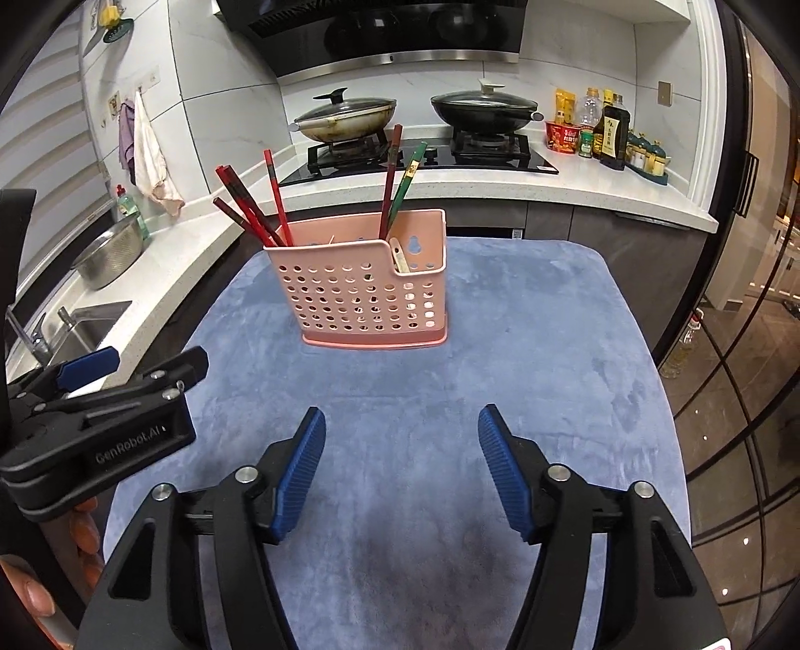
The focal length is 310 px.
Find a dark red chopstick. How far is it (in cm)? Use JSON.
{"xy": [398, 127], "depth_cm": 23.4}
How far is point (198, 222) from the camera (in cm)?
67.0
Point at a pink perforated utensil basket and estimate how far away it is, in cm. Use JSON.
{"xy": [348, 296], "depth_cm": 31.7}
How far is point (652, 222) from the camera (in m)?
0.559
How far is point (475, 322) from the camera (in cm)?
38.3
